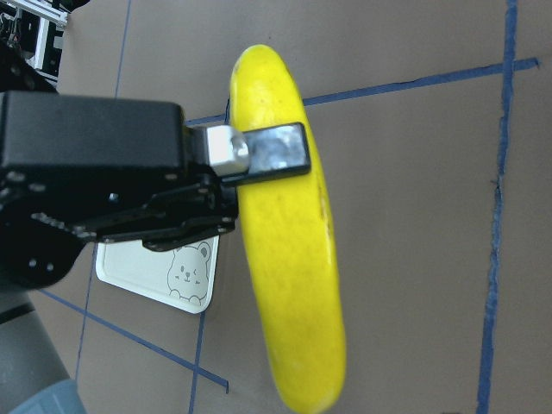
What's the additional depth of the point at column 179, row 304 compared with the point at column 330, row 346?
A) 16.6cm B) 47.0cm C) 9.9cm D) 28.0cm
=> B
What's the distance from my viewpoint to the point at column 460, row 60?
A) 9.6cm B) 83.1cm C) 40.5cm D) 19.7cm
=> C
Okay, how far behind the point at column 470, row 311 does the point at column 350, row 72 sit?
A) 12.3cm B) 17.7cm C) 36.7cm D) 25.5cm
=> A
